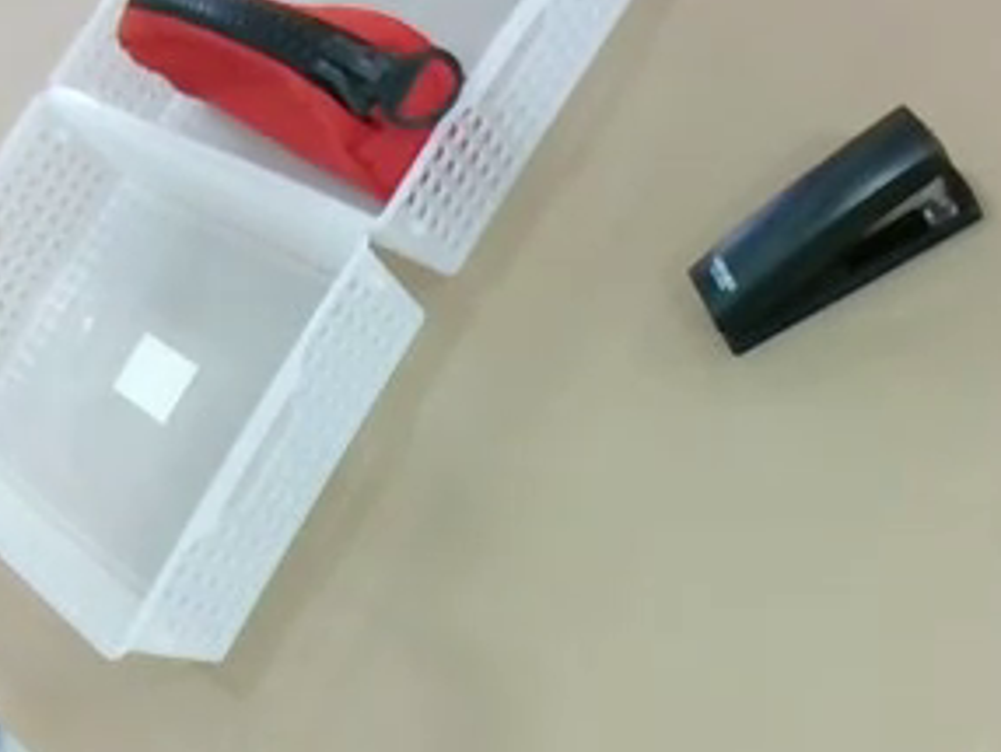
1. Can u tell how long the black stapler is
110 mm
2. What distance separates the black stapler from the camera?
472 mm
